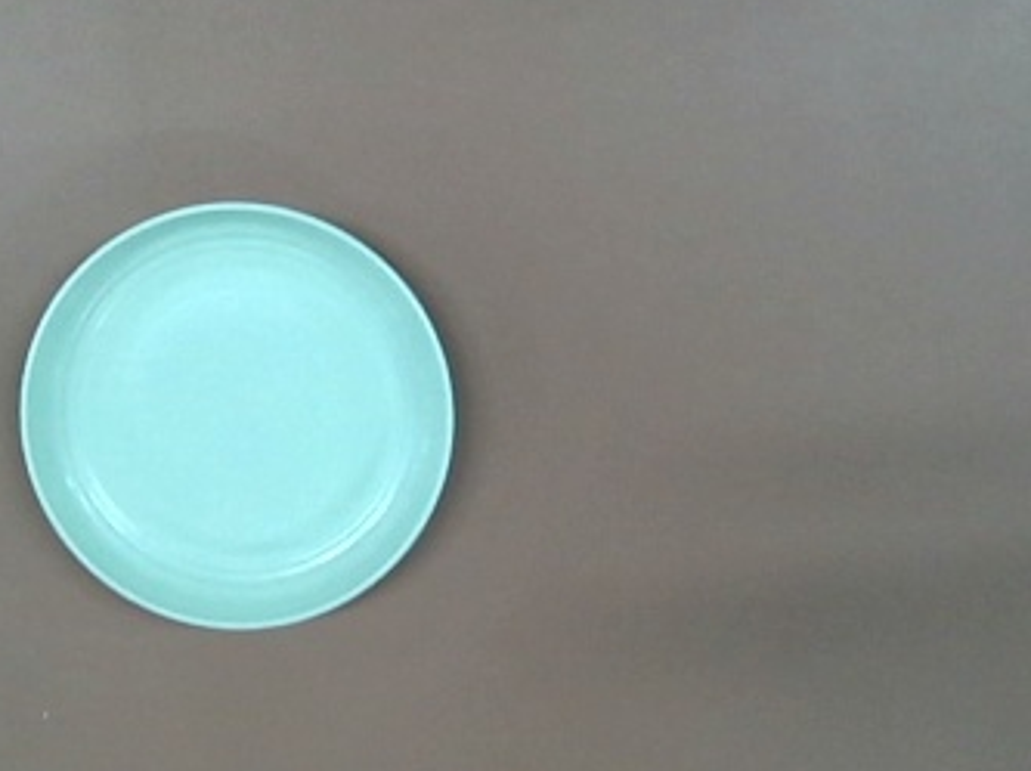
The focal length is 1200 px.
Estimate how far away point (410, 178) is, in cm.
55.6
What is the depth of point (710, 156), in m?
0.553
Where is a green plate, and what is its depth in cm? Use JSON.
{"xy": [239, 419], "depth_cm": 56.9}
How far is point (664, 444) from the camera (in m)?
0.575
